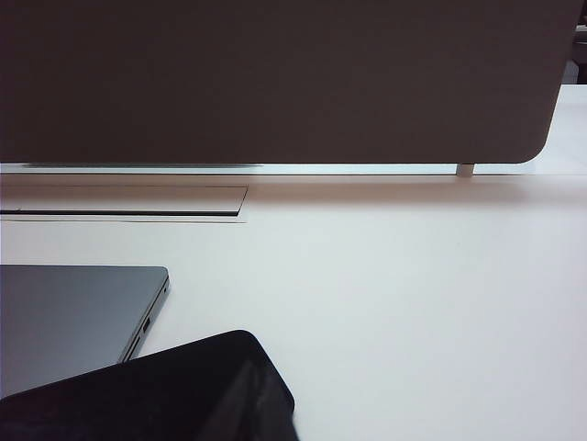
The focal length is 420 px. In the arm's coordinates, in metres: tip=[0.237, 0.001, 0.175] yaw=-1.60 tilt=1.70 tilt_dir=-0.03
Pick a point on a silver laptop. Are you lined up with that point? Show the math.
Silver laptop: pixel (74, 321)
Going straight down, the gripper lands: below the picture
Gap right in the picture ≈ -0.167 m
Gap up in the picture ≈ 0.187 m
Picture right, in the arm's axes = (cos(yaw), sin(yaw)) = (cos(-1.60), sin(-1.60)) = (-0.029, -1.000)
Picture up, in the arm's axes = (-sin(yaw), cos(yaw)) = (1.000, -0.029)
Move = gap right × picture right + gap up × picture up = -0.167 × (-0.029, -1.000) + 0.187 × (1.000, -0.029) = (0.192, 0.162) m
Target = tip + move = (0.237, 0.001) + (0.192, 0.162) = (0.429, 0.163) m
Length of the move = √(0.192² + 0.162²) = 0.251 m
Lined up (within 0.02 m)? 0.251 ≥ 0.02, so no
